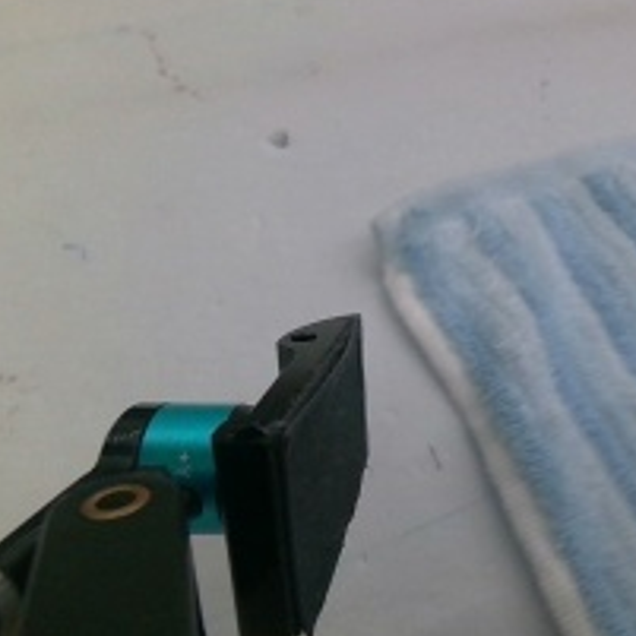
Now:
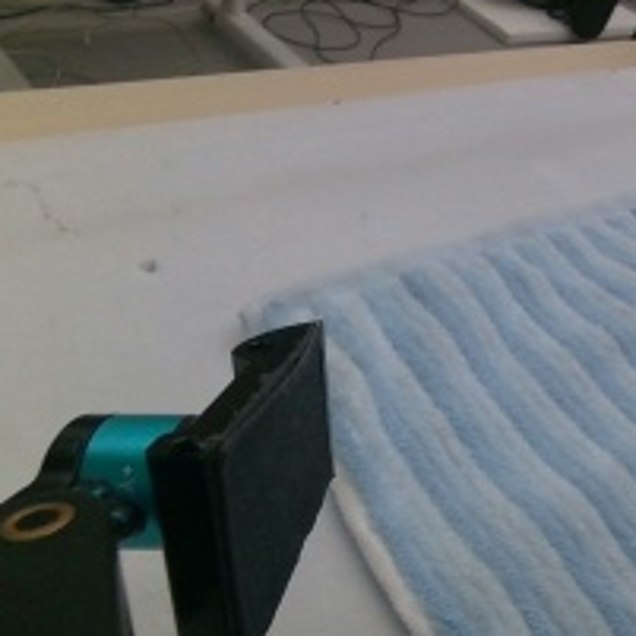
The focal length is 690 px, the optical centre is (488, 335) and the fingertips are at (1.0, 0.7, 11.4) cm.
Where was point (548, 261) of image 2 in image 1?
out of view
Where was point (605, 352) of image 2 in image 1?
out of view
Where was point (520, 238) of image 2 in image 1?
out of view
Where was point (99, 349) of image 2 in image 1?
[216, 245]
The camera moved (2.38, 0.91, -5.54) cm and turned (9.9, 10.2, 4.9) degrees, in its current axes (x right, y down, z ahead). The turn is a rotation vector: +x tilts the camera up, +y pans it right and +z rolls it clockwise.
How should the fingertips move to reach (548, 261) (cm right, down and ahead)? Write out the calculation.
Match in image 1: out of view, so can't triangulate
Depth by eye ≈ 28.6 cm
Right of the camera = (x − centre x) × depth ÷ focal length = (548 − 488) × 28.6 ÷ 690 = 2.5 cm
Down from the camera = (y − centre y) × depth ÷ focal length = (261 − 335) × 28.6 ÷ 690 = -3.1 cm
From the fingertips = (right, down, depth) − fingertips = (2.5, -3.1, 28.6) − (1.0, 0.7, 11.4) = (1.5, -3.8, 17.2) cm
If I closed now, would that point be between the fingertips? no
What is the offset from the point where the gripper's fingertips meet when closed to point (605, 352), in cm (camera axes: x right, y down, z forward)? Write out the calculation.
Match in image 1: out of view, so can't triangulate
Depth by eye ≈ 25.2 cm
Right of the camera = (x − centre x) × depth ÷ focal length = (605 − 488) × 25.2 ÷ 690 = 4.3 cm
Down from the camera = (y − centre y) × depth ÷ focal length = (352 − 335) × 25.2 ÷ 690 = 0.6 cm
From the fingertips = (right, down, depth) − fingertips = (4.3, 0.6, 25.2) − (1.0, 0.7, 11.4) = (3.3, -0.1, 13.8) cm
If I closed now, would that point be between the fingertips? no
